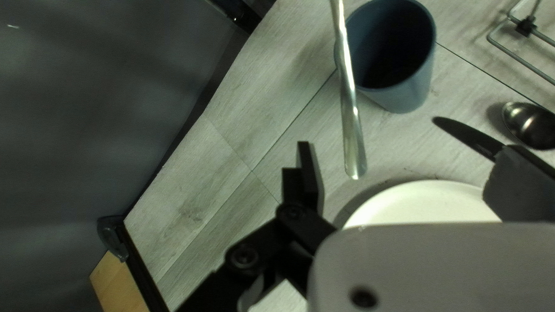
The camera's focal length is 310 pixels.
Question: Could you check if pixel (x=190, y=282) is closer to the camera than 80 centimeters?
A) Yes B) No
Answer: A) Yes

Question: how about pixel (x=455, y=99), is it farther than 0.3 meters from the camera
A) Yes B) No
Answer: A) Yes

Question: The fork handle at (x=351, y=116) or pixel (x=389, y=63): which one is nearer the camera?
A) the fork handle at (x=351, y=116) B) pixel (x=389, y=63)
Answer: A) the fork handle at (x=351, y=116)

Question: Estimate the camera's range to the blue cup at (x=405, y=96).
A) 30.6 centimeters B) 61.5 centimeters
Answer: A) 30.6 centimeters

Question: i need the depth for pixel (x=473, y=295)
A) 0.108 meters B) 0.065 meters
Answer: B) 0.065 meters

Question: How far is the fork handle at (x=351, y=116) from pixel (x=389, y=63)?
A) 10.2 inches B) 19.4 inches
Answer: A) 10.2 inches

